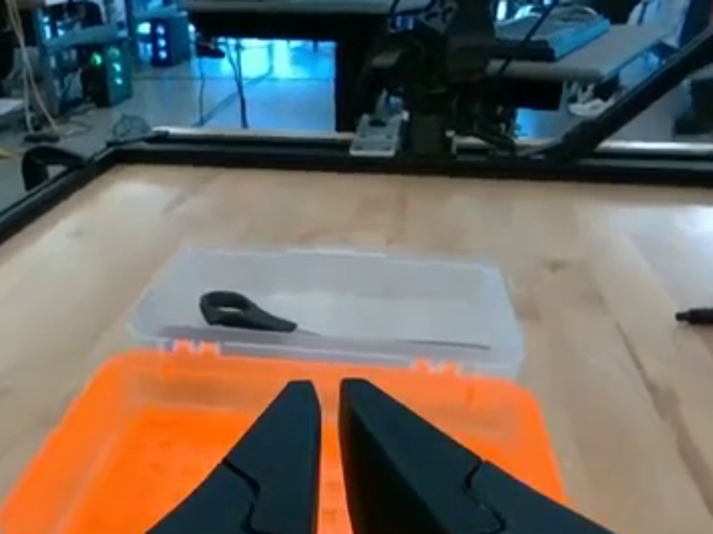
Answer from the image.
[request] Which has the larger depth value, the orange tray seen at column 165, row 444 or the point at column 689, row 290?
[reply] the point at column 689, row 290
